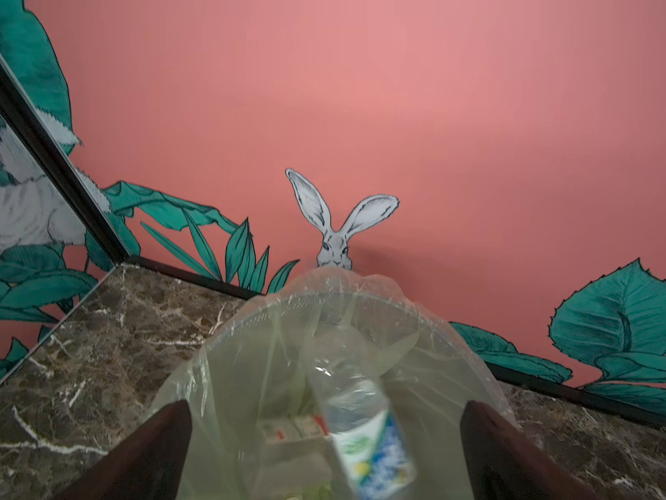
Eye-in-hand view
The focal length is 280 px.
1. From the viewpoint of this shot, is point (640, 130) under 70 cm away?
Yes
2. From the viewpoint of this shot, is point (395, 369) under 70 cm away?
Yes
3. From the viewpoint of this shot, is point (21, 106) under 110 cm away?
Yes
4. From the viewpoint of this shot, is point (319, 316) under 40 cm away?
Yes
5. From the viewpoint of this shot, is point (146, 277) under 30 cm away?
No
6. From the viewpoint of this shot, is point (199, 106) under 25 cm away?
No
